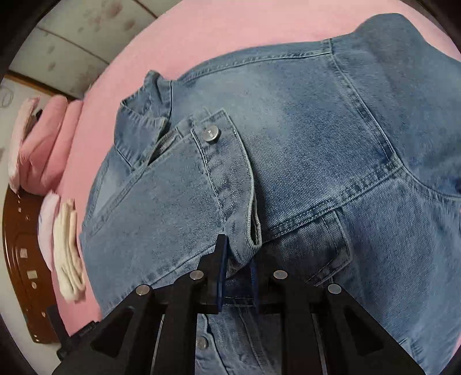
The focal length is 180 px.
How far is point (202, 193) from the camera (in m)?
0.15
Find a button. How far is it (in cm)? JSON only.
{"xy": [212, 133], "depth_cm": 15.4}
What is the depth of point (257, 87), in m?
0.15
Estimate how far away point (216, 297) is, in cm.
7.2
